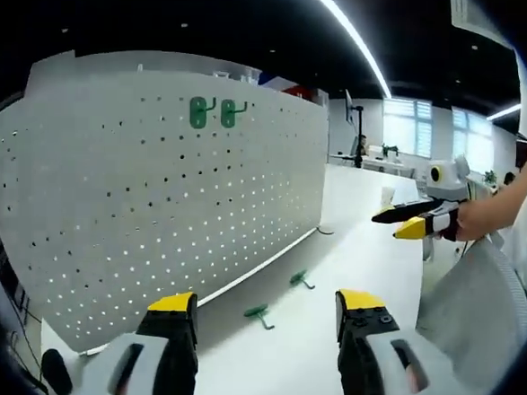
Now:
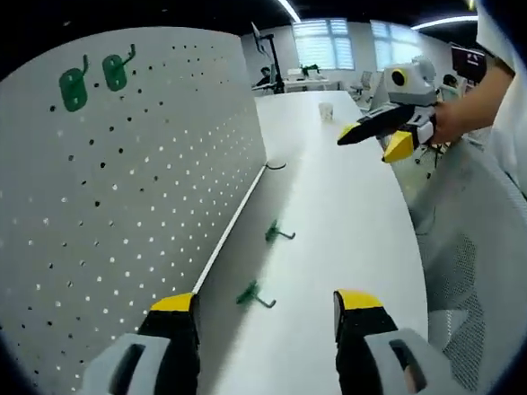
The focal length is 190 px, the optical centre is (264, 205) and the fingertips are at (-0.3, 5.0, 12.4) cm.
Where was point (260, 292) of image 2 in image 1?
[266, 315]
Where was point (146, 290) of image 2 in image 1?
[170, 276]
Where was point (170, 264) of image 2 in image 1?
[197, 269]
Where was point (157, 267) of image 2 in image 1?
[187, 265]
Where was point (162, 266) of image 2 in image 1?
[191, 267]
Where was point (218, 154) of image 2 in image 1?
[281, 203]
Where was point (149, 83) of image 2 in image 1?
[249, 130]
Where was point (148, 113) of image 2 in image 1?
[242, 152]
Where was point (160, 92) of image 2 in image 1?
[255, 140]
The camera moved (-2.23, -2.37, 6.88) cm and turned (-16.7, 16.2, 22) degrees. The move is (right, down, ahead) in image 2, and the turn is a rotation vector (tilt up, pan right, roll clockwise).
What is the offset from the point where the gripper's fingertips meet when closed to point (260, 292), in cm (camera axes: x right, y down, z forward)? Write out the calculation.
In image 1: (266, 315)
Lens distortion: too large to triangulate
Depth by eye ≈ 25.3 cm
Right of the camera ≈ -0.6 cm
Down from the camera ≈ 12.5 cm
Offset = (right, down, depth) - fingertips = (-0.6, 12.5, 25.3) - (-0.3, 5.0, 12.4) = (-0.3, 7.5, 12.9) cm
Between the fingers? no
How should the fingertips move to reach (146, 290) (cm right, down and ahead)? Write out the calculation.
In image 1: (170, 276)
Lens distortion: too large to triangulate
Depth by eye ≈ 17.8 cm
Right of the camera ≈ -14.0 cm
Down from the camera ≈ 10.1 cm
Offset = (right, down, depth) - fingertips = (-14.0, 10.1, 17.8) - (-0.3, 5.0, 12.4) = (-13.7, 5.1, 5.4) cm
Between the fingers? no
